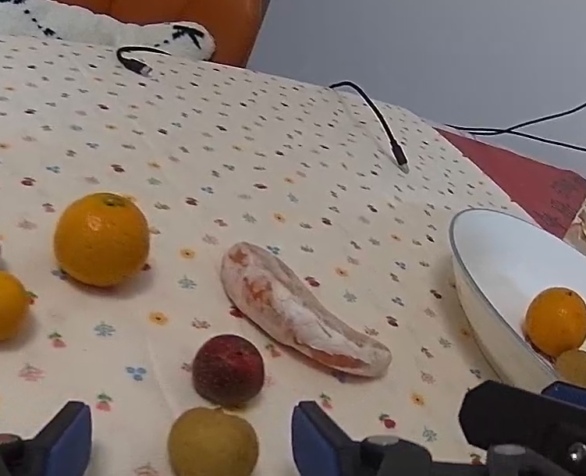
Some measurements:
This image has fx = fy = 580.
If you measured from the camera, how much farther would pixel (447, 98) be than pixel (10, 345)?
Something like 107.8 cm.

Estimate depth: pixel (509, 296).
Around 36.3 cm.

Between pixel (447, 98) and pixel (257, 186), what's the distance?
It's about 101.7 cm.

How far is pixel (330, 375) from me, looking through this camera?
Its depth is about 24.1 cm.

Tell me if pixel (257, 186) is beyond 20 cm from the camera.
Yes.

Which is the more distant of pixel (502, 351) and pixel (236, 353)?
Pixel (502, 351), I'd say.

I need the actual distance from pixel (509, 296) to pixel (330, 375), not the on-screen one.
I get 17.8 cm.

